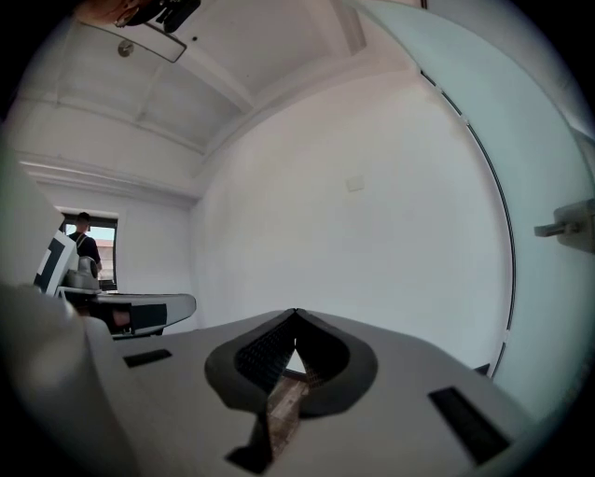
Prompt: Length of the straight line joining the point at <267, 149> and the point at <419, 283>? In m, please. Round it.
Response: From the point at <267, 149> to the point at <419, 283> it is 1.5 metres.

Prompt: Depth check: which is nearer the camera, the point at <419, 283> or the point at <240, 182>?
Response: Comparing the point at <419, 283> with the point at <240, 182>, the nearer to the camera is the point at <419, 283>.

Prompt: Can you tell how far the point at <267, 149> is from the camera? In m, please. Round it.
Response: The point at <267, 149> sits 1.2 metres from the camera.

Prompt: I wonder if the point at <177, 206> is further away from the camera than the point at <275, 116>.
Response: yes

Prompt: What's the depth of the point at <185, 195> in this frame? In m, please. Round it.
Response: The point at <185, 195> appears at a camera distance of 1.5 metres.

